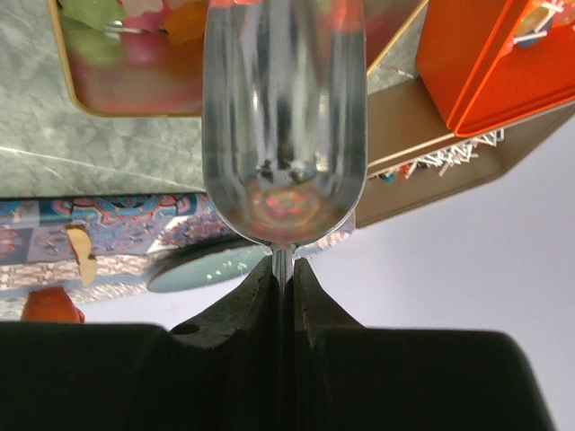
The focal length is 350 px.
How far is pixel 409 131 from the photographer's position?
0.826 ft

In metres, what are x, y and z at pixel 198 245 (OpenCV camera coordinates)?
(-0.129, 0.042, 0.472)

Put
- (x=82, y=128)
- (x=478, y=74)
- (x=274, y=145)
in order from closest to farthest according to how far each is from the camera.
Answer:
(x=274, y=145) < (x=478, y=74) < (x=82, y=128)

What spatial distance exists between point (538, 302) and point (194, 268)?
0.51 m

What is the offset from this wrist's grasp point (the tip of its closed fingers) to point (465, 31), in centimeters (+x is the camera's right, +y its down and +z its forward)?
(8.9, -10.7, 2.1)

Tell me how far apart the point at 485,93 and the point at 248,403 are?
261 millimetres

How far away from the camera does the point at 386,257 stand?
27.43 inches

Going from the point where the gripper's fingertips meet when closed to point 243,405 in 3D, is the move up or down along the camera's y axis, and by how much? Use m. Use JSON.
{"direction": "down", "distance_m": 0.019}

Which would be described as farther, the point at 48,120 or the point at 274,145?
the point at 48,120

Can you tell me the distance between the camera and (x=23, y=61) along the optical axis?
153mm

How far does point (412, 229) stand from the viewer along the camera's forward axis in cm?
65.1

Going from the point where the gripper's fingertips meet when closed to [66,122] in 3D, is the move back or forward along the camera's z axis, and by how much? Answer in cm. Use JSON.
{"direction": "forward", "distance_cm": 4.5}

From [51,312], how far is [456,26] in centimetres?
50.8

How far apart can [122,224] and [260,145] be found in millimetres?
270

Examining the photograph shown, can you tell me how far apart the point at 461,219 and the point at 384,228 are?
0.15 meters

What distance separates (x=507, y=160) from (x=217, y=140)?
366 mm

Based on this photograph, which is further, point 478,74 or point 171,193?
point 171,193

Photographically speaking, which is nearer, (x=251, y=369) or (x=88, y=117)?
(x=251, y=369)

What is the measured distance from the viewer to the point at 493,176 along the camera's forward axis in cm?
40.3

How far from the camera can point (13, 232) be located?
28.5cm

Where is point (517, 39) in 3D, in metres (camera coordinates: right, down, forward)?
(0.153, -0.119, 0.240)

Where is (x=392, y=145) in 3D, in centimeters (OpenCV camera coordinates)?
(6.9, -4.9, 25.1)

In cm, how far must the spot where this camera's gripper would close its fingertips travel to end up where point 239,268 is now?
48.9

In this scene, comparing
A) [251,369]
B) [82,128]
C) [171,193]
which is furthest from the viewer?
[171,193]

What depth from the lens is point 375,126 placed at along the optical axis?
0.26 metres

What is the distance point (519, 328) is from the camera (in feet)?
1.69

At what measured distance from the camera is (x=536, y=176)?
0.49 m
